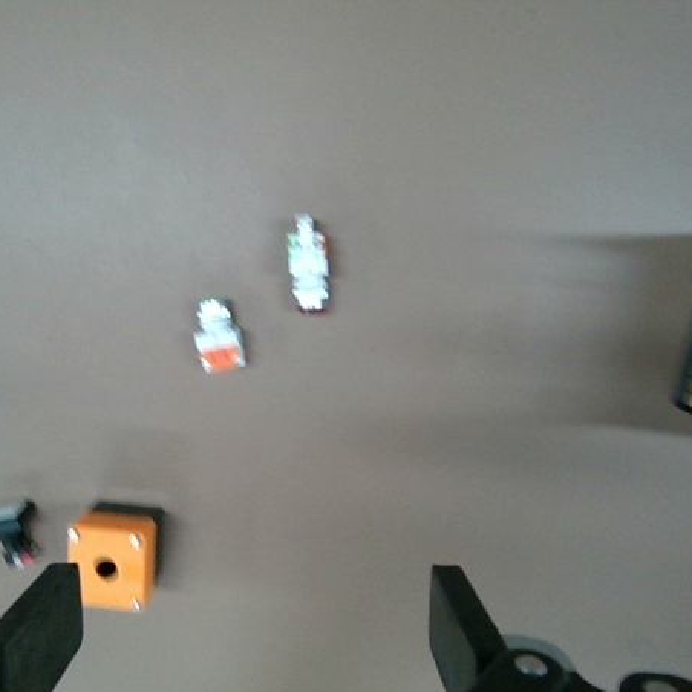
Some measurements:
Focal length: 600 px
How far forward along the gripper's pointing direction does the orange box @ x=112, y=542 sit relative to the gripper's fingertips? 36.4 cm
The orange box @ x=112, y=542 sideways from the fingers: how far? left: 15.4 cm
